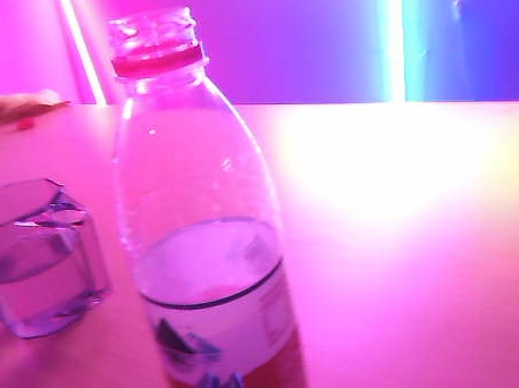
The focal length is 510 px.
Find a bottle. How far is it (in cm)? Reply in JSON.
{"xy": [195, 196], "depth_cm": 18.7}
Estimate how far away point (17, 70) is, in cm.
229.0
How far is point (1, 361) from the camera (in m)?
0.379
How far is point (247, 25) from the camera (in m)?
2.097
